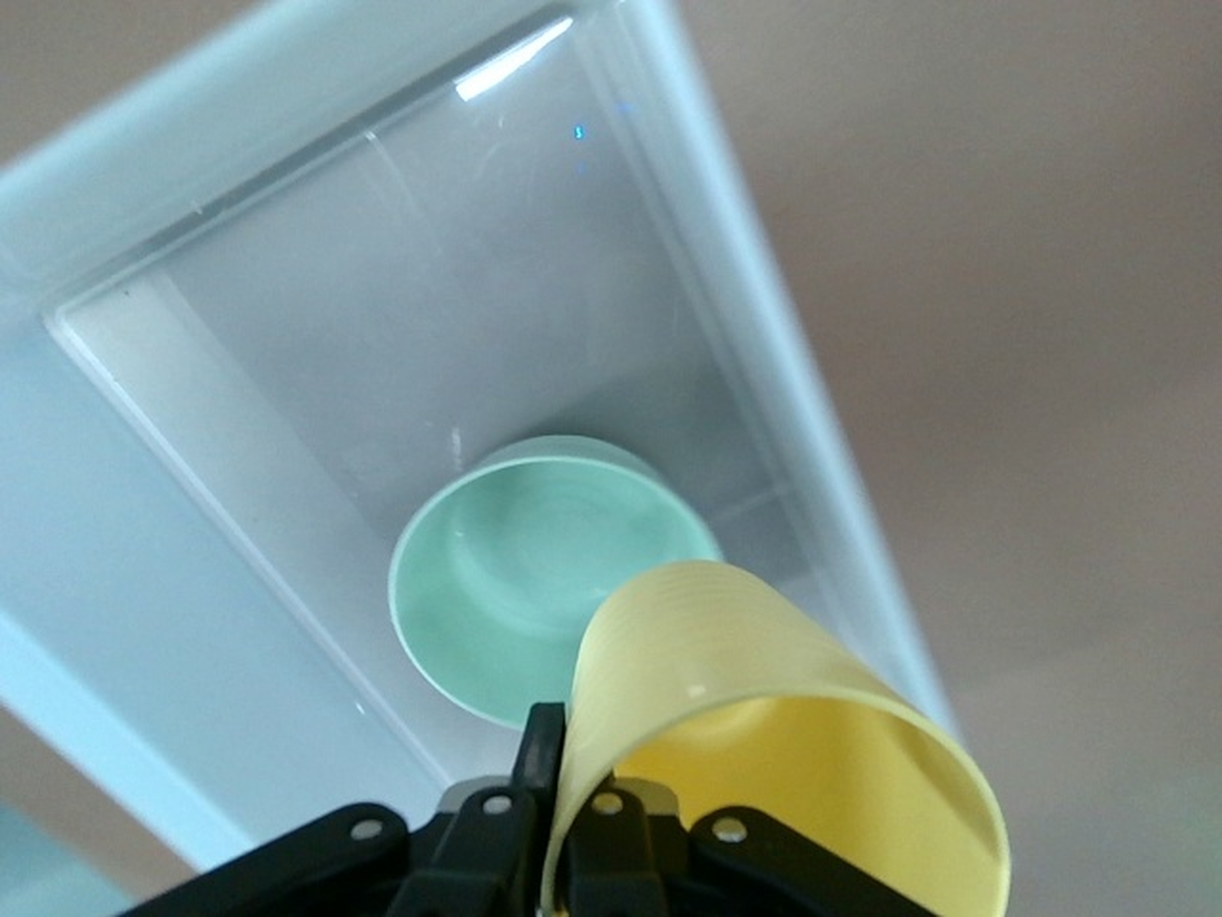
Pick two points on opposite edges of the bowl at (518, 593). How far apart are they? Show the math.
True size: about 11.5 cm
Edge pixels: (421, 670), (645, 465)
Size in the image = sqrt((645 - 421)^2 + (670 - 465)^2) = 304 px
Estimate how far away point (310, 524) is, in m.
0.310
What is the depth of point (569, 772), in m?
0.130
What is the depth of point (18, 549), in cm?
28.4
